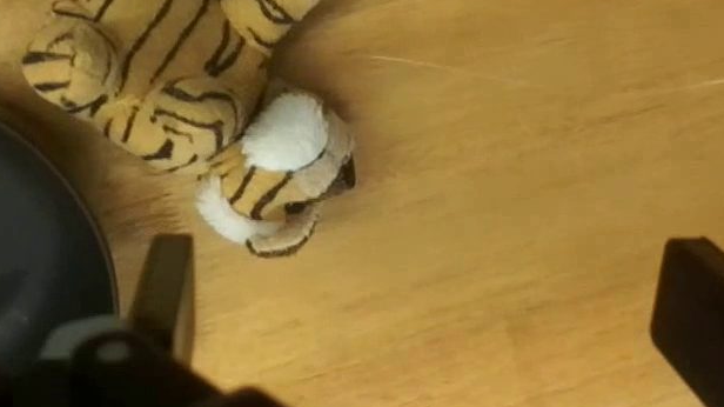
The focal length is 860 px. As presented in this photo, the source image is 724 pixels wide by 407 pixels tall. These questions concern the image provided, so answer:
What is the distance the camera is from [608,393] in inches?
16.86

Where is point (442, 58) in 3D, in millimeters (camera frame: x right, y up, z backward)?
(32, 59, -355)

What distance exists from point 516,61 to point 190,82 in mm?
158

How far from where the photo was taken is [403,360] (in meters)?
0.404

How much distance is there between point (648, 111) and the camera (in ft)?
1.243

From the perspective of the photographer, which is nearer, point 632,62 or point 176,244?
point 176,244

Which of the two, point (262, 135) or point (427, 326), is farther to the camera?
point (427, 326)

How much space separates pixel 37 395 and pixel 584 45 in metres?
0.300

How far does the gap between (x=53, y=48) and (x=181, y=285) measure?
135mm

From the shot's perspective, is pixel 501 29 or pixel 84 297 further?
pixel 501 29

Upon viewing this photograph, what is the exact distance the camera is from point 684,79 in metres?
0.377

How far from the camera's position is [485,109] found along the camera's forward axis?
36.6cm

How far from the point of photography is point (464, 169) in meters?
0.375

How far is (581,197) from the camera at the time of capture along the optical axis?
0.388 metres

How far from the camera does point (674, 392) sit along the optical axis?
0.433 meters

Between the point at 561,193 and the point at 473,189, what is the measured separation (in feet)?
0.128

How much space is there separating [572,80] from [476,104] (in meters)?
0.041

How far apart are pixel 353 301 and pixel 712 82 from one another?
0.582 ft

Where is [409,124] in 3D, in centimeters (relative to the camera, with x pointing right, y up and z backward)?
(1.9, 3.3, -36.3)

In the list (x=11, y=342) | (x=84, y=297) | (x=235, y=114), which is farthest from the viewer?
(x=11, y=342)

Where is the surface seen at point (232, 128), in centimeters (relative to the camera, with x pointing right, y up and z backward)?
(-3.9, 2.2, -25.5)

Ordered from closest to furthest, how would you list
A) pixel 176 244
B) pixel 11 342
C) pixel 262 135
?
pixel 176 244 → pixel 262 135 → pixel 11 342

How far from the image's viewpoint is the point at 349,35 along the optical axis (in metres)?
0.345
